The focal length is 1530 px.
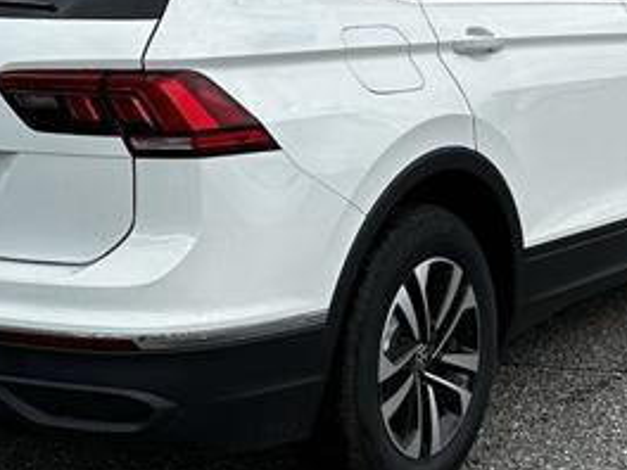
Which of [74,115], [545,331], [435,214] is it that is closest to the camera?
[74,115]

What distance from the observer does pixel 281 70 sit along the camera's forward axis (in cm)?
337

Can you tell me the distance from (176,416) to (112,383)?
157mm

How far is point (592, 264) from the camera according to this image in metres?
4.57

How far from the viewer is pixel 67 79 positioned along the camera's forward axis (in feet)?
10.4

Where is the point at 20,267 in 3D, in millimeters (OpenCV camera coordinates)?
(-626, 68, 3276)

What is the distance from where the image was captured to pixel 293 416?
3469mm

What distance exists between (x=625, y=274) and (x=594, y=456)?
29.1 inches

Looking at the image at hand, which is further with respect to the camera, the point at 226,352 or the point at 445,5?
the point at 445,5

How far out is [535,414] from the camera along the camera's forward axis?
15.2 feet

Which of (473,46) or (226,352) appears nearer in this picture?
(226,352)

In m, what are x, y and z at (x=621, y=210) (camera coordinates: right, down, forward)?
(0.94, -0.08, 4.69)

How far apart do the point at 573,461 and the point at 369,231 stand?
3.59ft

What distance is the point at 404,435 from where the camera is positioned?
387 cm

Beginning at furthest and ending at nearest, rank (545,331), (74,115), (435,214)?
1. (545,331)
2. (435,214)
3. (74,115)

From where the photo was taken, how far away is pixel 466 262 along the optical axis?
3.97 m

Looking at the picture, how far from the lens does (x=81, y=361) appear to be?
3209 mm

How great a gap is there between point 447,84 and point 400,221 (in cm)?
38

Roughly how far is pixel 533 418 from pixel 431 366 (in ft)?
2.63

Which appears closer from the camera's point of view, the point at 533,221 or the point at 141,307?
the point at 141,307

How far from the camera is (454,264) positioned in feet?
12.9

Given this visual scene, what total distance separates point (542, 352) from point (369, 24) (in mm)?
1980

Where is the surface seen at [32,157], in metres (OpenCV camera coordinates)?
(-0.59, -0.16, 3.23)
